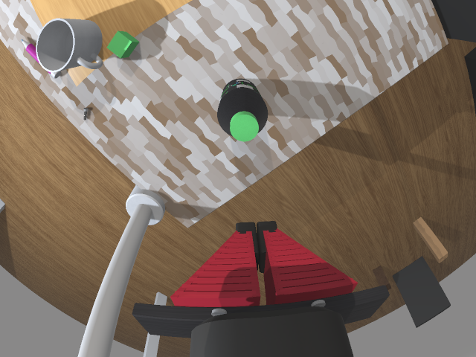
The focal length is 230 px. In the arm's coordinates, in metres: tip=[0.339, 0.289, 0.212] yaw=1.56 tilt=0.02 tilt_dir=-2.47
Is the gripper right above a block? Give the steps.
Block: at (123, 44)
Where the gripper would land: (244, 136)
Error right in the image: about -0.183 m
Error up in the image: about 0.120 m
Image right, in the arm's axes = (cos(yaw), sin(yaw)) = (cos(1.56), sin(1.56)) = (0.011, 1.000)
Image up, in the arm's axes = (-sin(yaw), cos(yaw)) = (-1.000, 0.011)
Move = error right * image right + error up * image up = -0.183 * (0.011, 1.000) + 0.120 * (-1.000, 0.011) = (-0.122, -0.182) m
New position = tip + move = (0.339, 0.289) + (-0.122, -0.182) = (0.217, 0.107) m
Length of the move = sqrt((-0.122)^2 + (-0.182)^2) = 0.219 m
Lined up (within 0.02 m)? 0.219 >= 0.02, so no
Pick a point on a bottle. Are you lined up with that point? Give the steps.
Bottle: at (242, 105)
Where the gripper would land: (244, 136)
Error right in the image: about -0.001 m
Error up in the image: about 0.027 m
Image right, in the arm's axes = (cos(yaw), sin(yaw)) = (cos(1.56), sin(1.56)) = (0.011, 1.000)
Image up, in the arm's axes = (-sin(yaw), cos(yaw)) = (-1.000, 0.011)
Move = error right * image right + error up * image up = -0.001 * (0.011, 1.000) + 0.027 * (-1.000, 0.011) = (-0.027, -0.001) m
New position = tip + move = (0.339, 0.289) + (-0.027, -0.001) = (0.312, 0.288) m
Length of the move = sqrt((-0.027)^2 + (-0.001)^2) = 0.027 m
Lined up (within 0.02 m)? 0.027 >= 0.02, so no
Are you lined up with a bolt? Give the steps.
Bolt: at (85, 113)
Where the gripper would land: (244, 136)
Error right in the image: about -0.302 m
Error up in the image: about 0.008 m
Image right, in the arm's axes = (cos(yaw), sin(yaw)) = (cos(1.56), sin(1.56)) = (0.011, 1.000)
Image up, in the arm's axes = (-sin(yaw), cos(yaw)) = (-1.000, 0.011)
Move = error right * image right + error up * image up = -0.302 * (0.011, 1.000) + 0.008 * (-1.000, 0.011) = (-0.011, -0.302) m
New position = tip + move = (0.339, 0.289) + (-0.011, -0.302) = (0.328, -0.013) m
Length of the move = sqrt((-0.011)^2 + (-0.302)^2) = 0.302 m
Lined up (within 0.02 m)? 0.302 >= 0.02, so no
